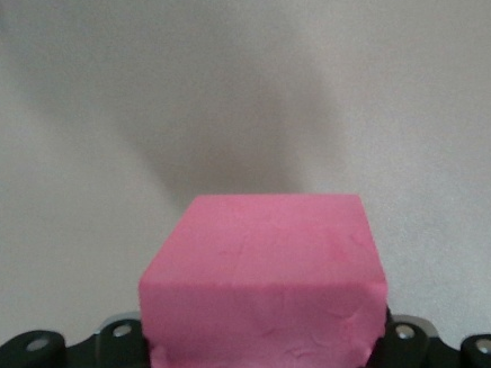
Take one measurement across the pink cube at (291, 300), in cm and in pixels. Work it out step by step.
Physical size ≈ 5.9 cm
Edges: (141, 300), (385, 300)
Size in the image = 385 − 141 = 244 px
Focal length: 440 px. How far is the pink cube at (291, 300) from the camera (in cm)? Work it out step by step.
Distance from the camera = focal length × physical size ÷ size in the image = 440 × 5.9 ÷ 244 = 10.6 cm
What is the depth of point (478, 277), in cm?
23.8
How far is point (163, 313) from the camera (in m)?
0.11
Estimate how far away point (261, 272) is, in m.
0.11
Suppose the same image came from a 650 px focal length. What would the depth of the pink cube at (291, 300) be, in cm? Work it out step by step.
Distance from the camera = focal length × physical size ÷ size in the image = 650 × 5.9 ÷ 244 = 15.7 cm
